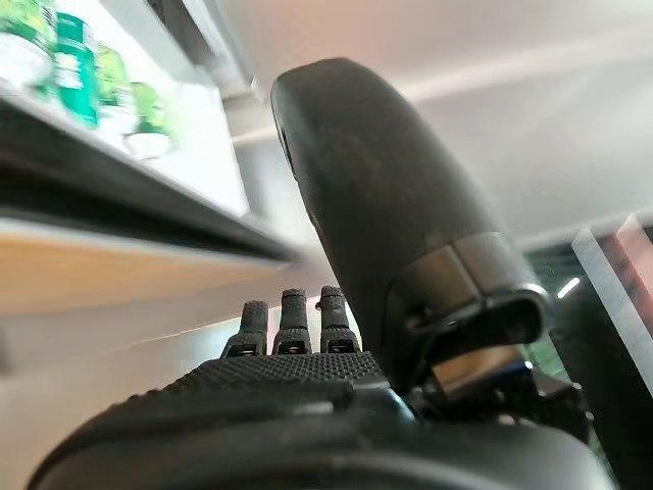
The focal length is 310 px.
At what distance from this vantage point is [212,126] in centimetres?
65.8

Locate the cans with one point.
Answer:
(72,72)

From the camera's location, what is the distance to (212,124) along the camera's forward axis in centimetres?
65.9

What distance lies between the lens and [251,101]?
76.6cm

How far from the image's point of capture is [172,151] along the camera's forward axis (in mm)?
666
